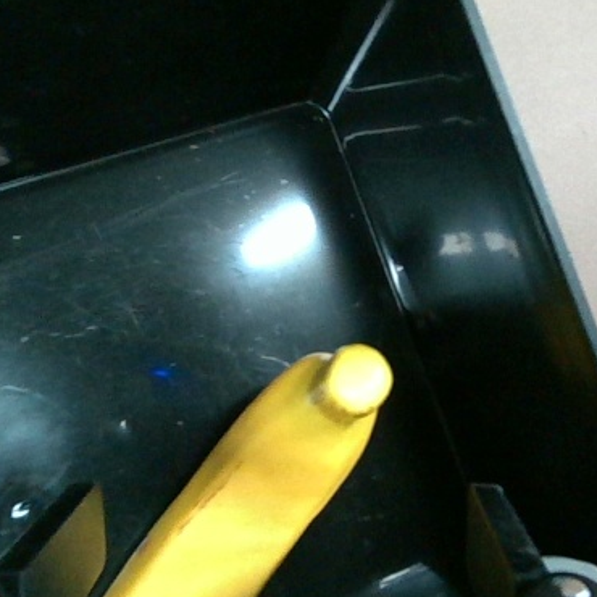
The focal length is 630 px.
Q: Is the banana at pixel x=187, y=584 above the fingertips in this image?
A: no
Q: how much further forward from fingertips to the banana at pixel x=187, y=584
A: 0.016 meters
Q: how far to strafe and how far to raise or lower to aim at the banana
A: left: 0.030 meters and down: 0.028 meters
